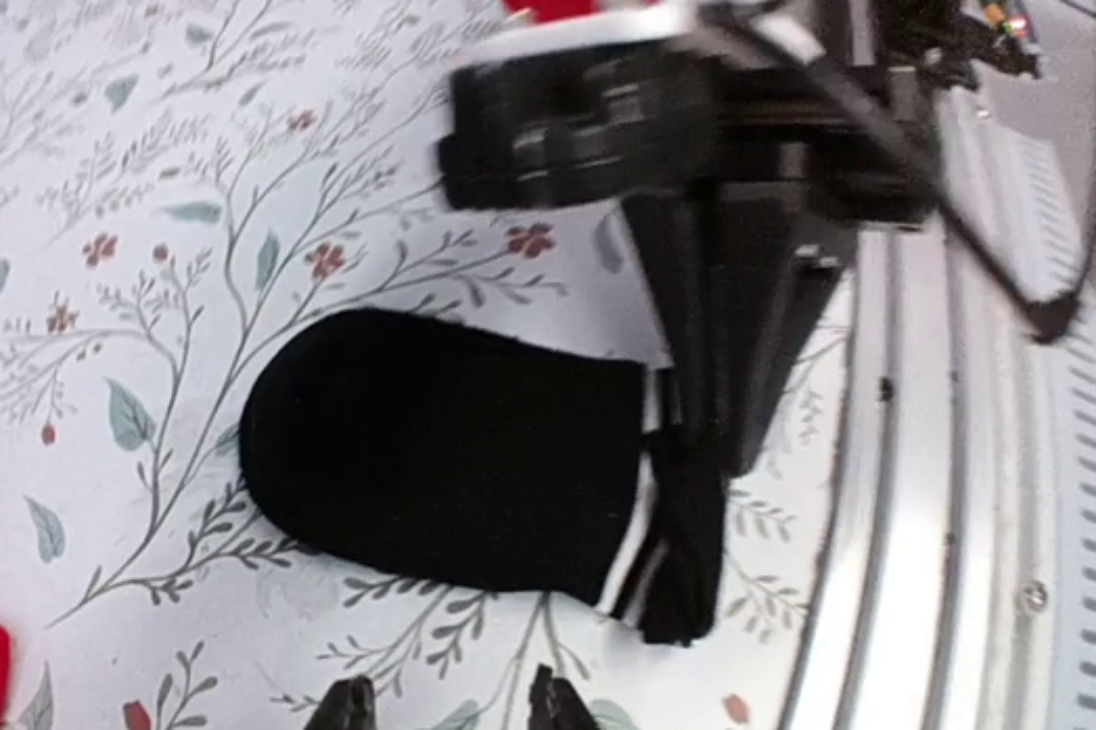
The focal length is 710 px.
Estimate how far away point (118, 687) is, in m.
0.16
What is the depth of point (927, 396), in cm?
20.9
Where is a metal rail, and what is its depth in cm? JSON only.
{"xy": [959, 505], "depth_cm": 18.5}
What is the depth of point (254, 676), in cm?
16.7
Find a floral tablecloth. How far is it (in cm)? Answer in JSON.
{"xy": [164, 214], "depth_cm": 27.0}
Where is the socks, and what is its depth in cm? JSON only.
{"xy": [436, 450], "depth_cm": 19.9}
